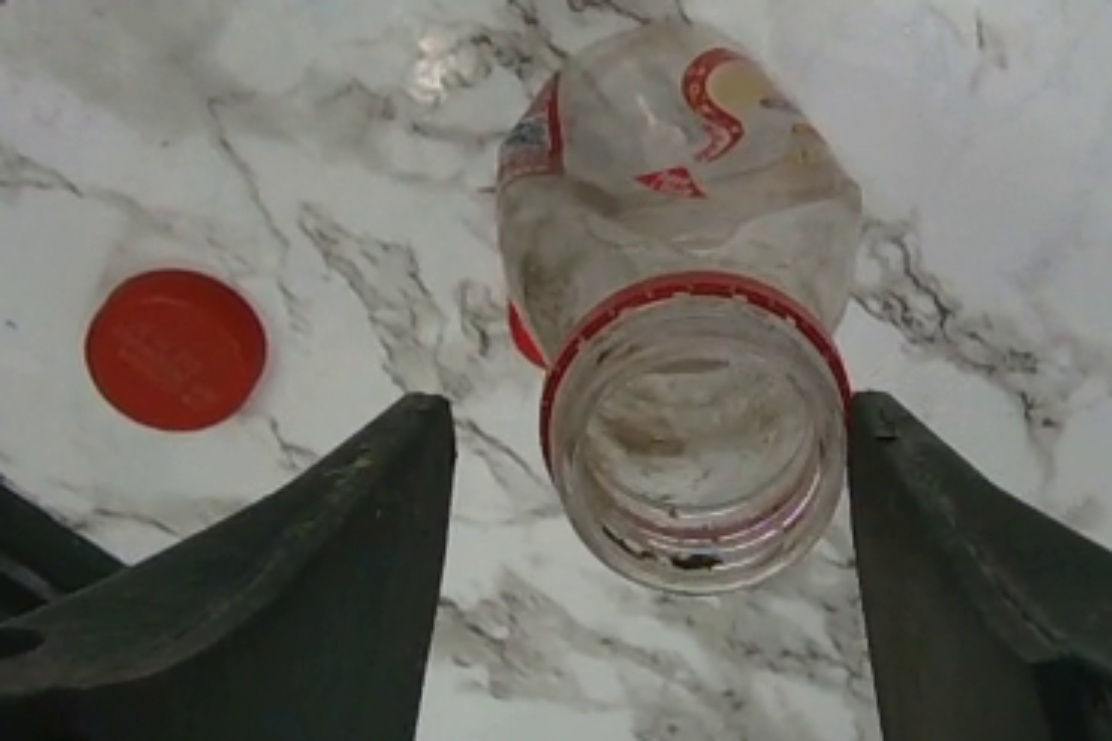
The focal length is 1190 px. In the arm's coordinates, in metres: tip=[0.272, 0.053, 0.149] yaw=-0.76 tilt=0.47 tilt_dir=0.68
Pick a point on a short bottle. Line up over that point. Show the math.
Short bottle: at (682, 239)
Spot straight below the gripper: (646, 415)
Offset right in the picture: about 0.006 m
Offset up in the picture: about 0.015 m
Picture right, in the arm's axes = (cos(yaw), sin(yaw)) = (cos(-0.76), sin(-0.76)) = (0.725, -0.689)
Picture up, in the arm's axes = (-sin(yaw), cos(yaw)) = (0.689, 0.725)
Move = offset right * picture right + offset up * picture up = 0.006 * (0.725, -0.689) + 0.015 * (0.689, 0.725) = (0.015, 0.007) m
New position = tip + move = (0.272, 0.053) + (0.015, 0.007) = (0.287, 0.060) m
Distance to move = sqrt(0.015^2 + 0.007^2) = 0.017 m
Already lined up (within 0.02 m)? 0.017 < 0.02, so yes
